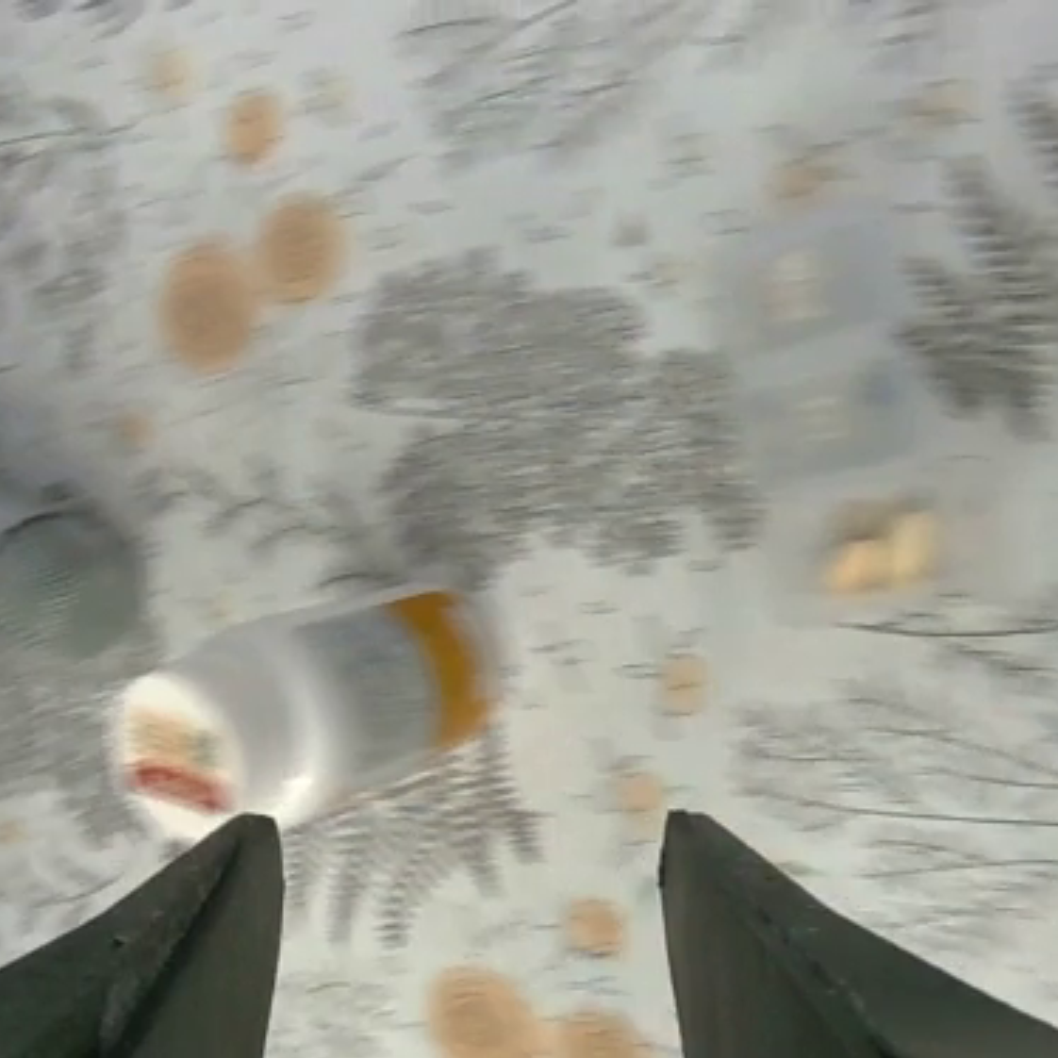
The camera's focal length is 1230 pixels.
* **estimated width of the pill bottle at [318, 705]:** 5 centimetres
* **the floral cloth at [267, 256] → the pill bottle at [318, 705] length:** 16 centimetres
